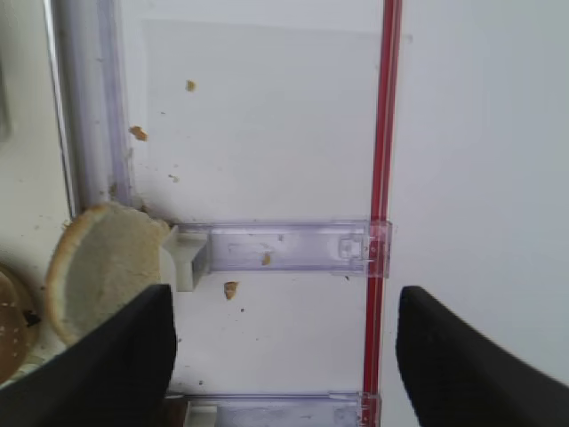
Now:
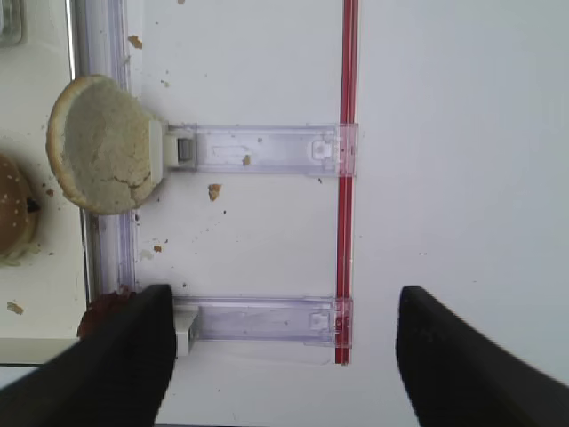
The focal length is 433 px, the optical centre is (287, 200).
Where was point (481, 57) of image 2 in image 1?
[533, 150]
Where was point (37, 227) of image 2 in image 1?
[39, 329]
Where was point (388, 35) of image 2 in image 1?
[428, 125]
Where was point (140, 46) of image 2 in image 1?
[144, 138]
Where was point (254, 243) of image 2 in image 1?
[275, 342]
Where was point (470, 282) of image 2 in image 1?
hidden
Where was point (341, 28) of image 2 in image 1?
[374, 119]
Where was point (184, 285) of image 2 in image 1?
[200, 383]
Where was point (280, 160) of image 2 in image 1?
[303, 259]
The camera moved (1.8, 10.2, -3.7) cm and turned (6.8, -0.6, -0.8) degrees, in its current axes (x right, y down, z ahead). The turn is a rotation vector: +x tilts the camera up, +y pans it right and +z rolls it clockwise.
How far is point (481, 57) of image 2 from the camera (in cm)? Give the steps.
Same point in image 1: (533, 150)
Lens distortion: small
Corrected for the turn = (533, 150) rotated by (-6.8, 0.6, 0.8) degrees = (538, 205)
Parallax in y = 205 - 57 = 148 px
Pixels from centre = 205 - 200 = 5 px
Depth = (focal length × move down - pixels from centre × move ahead) / parallax = (433 × 10.2 - 5 × (-3.7)) / 148 = (4416.6 - (-18.5)) / 148 = 4435.1 / 148 = 30.0 cm
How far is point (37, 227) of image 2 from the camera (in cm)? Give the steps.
Same point in image 1: (39, 329)
Lens distortion: small
Corrected for the turn = (39, 329) rotated by (-6.8, 0.6, 0.8) degrees = (32, 383)
Parallax in y = 383 - 227 = 156 px
Pixels from centre = 383 - 200 = 183 px
Depth = (focal length × move down - pixels from centre × move ahead) / parallax = (433 × 10.2 - 183 × (-3.7)) / 156 = (4416.6 - (-677.1)) / 156 = 5093.7 / 156 = 32.7 cm
